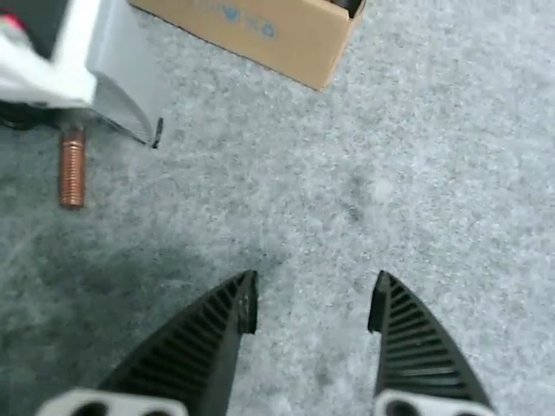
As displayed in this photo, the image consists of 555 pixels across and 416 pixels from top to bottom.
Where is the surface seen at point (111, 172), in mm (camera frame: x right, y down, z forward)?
(-81, -17, 179)

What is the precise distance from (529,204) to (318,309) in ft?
0.46

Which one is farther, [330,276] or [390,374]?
[330,276]

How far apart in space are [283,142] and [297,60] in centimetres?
4.8

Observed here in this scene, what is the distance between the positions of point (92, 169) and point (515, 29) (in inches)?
12.14

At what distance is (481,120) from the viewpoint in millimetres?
244

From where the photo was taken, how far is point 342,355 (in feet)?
0.54

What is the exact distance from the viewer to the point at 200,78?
0.21 metres

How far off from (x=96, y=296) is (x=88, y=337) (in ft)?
0.05

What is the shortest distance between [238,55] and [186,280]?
134mm

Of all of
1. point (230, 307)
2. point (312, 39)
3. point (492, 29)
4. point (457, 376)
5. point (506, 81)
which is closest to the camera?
point (457, 376)

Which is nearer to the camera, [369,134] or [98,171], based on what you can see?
[98,171]

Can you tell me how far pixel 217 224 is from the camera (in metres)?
0.18

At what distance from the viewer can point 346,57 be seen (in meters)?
0.24

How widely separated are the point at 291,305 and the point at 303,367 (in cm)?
2.5

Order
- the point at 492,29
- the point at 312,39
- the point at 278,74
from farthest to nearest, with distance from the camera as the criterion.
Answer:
the point at 492,29 → the point at 278,74 → the point at 312,39

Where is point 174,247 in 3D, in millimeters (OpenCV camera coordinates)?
(-49, 17, 170)

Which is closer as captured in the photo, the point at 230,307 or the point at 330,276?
the point at 230,307

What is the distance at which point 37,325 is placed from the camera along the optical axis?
147mm

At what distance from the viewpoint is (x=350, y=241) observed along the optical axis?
189 millimetres

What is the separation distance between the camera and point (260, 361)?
0.518 feet

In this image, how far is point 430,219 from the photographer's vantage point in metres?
0.20

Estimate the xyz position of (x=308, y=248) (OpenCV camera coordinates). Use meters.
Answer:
(0.009, 0.019, 0.183)
